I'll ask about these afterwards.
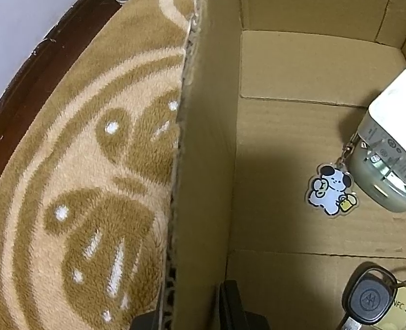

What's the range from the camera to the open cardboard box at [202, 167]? ~9.3 cm
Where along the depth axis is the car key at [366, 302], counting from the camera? ~13.0 cm
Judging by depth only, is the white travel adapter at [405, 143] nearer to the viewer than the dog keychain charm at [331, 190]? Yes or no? Yes
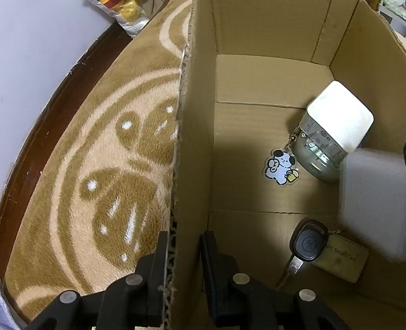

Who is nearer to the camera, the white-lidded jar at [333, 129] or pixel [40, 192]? The white-lidded jar at [333, 129]
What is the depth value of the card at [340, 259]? ~13.2 cm
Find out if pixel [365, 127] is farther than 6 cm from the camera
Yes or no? Yes
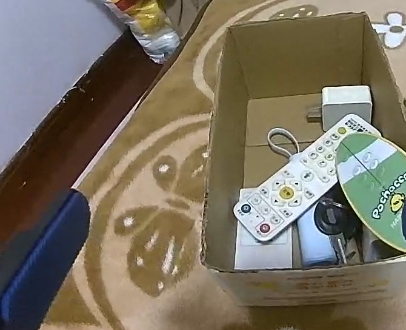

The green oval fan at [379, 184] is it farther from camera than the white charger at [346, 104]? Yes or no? No
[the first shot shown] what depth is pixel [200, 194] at ~9.2 cm
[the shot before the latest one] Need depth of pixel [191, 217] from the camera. ~9.4 cm
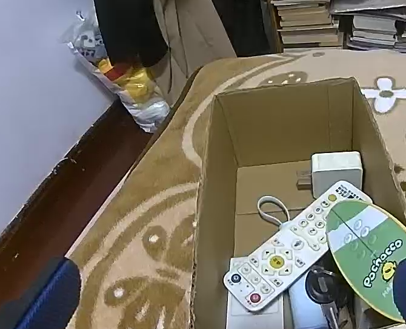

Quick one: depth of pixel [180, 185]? ~47.4 cm
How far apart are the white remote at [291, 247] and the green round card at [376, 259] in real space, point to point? ~8.3 cm
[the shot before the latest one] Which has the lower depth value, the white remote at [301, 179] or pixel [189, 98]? The white remote at [301, 179]
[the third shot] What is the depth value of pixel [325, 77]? ~38.8 cm
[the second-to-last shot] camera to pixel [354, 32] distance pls ~33.2 cm
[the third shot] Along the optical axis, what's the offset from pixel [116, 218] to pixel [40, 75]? ~69.2 cm
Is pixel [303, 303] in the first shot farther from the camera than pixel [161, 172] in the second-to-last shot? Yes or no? No
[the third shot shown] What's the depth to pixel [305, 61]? ~37.4 cm
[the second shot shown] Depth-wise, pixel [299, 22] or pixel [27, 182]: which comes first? Pixel [299, 22]
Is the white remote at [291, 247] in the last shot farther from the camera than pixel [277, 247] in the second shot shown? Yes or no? Yes
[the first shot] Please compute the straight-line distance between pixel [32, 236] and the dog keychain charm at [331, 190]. ~21.7 cm
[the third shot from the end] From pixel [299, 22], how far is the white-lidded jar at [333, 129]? ~11.5 cm
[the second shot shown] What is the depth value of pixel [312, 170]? ~16.4 cm
